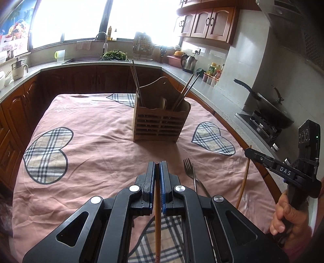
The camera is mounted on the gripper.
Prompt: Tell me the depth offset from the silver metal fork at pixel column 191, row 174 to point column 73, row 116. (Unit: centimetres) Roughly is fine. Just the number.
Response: 7

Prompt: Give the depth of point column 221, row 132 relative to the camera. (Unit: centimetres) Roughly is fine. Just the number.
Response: 50

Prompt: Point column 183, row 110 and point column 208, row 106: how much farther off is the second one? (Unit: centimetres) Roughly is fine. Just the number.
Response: 34

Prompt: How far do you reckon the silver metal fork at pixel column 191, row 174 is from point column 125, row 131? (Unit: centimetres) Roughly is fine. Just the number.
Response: 24

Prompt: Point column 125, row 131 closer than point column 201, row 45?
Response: Yes

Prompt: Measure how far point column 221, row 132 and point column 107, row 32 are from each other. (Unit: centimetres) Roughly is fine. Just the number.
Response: 184

